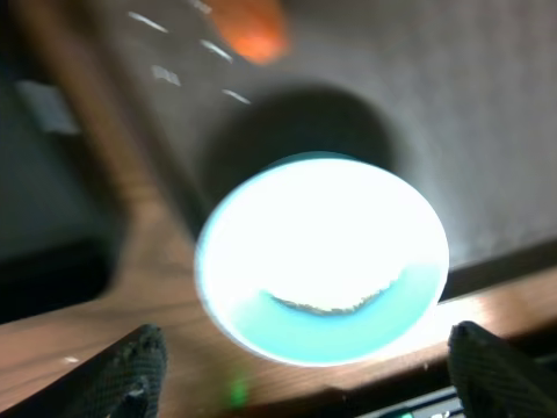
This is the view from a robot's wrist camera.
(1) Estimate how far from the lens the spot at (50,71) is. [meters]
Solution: Approx. 0.185m
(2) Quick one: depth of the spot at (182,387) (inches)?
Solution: Approx. 11.1in
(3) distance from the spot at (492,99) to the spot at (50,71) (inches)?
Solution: Approx. 8.5in
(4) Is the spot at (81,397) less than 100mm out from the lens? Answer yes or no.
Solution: Yes
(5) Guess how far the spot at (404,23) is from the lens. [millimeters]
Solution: Approx. 171mm
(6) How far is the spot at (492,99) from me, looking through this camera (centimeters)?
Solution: Approx. 18.4cm
